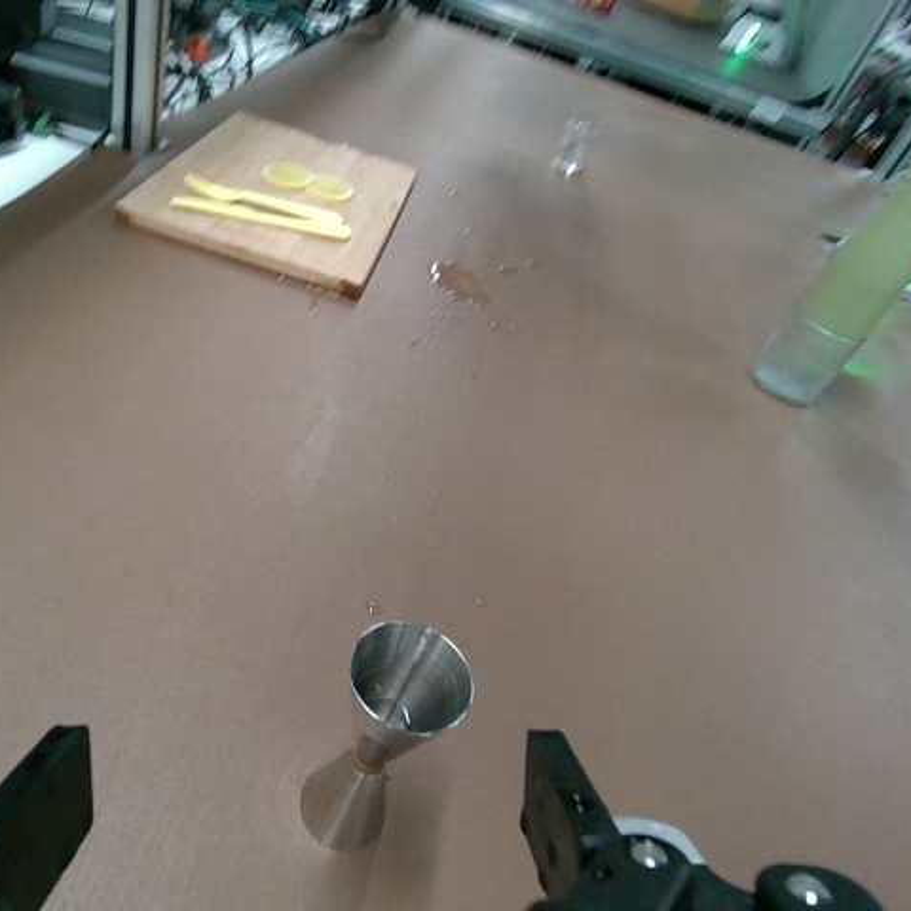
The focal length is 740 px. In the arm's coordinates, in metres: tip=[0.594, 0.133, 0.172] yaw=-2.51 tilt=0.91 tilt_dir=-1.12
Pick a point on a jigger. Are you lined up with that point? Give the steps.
Jigger: pixel (412, 684)
Where the gripper would land if lowered vertically: below the picture
Gap right in the picture ≈ 0.060 m
Gap up in the picture ≈ 0.082 m
Picture right, in the arm's axes = (cos(yaw), sin(yaw)) = (cos(-2.51), sin(-2.51)) = (-0.807, -0.590)
Picture up, in the arm's axes = (-sin(yaw), cos(yaw)) = (0.590, -0.807)
Move = gap right * picture right + gap up * picture up = 0.060 * (-0.807, -0.590) + 0.082 * (0.590, -0.807) = (0.000, -0.102) m
Goal = tip + move = (0.594, 0.133) + (0.000, -0.102) = (0.594, 0.031) m
Length of the move = sqrt(0.000^2 + (-0.102)^2) = 0.102 m
Lined up (within 0.02 m)? 0.102 >= 0.02, so no
